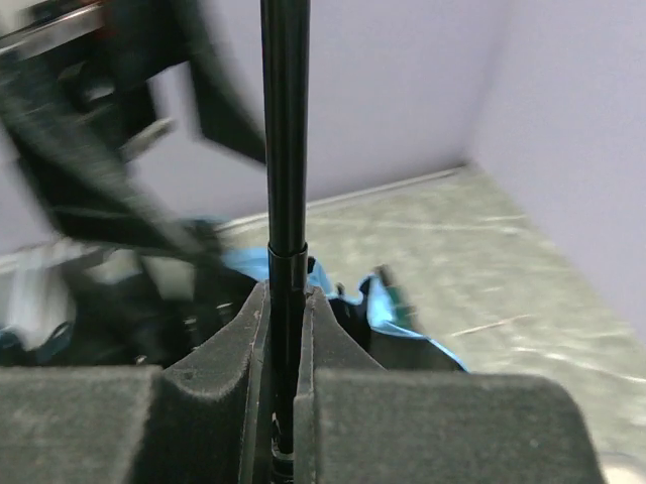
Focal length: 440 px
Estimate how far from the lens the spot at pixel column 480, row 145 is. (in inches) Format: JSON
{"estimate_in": 32.1}
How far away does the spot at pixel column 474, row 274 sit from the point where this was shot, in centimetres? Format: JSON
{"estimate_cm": 65.5}
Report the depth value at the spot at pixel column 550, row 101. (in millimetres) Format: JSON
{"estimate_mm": 638}
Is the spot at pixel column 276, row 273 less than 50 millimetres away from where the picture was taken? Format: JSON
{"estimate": false}
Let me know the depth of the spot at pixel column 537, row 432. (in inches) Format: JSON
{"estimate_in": 1.3}
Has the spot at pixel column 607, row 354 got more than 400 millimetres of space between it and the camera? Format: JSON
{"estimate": true}
